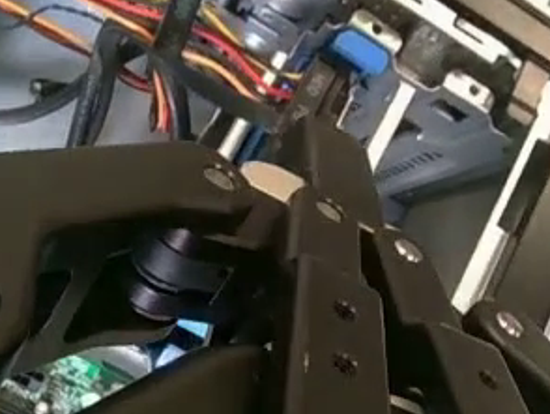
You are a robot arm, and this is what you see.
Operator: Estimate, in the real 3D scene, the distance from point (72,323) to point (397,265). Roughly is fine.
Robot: 2 in.
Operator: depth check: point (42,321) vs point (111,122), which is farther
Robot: Point (111,122).
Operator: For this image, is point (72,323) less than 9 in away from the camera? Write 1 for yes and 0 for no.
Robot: 1
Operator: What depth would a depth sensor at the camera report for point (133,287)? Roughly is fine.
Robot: 4 in.
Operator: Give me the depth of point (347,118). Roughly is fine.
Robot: 10 in.
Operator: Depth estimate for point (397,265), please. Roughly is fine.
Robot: 5 in.
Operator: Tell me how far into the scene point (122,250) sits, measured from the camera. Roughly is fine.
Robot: 4 in.
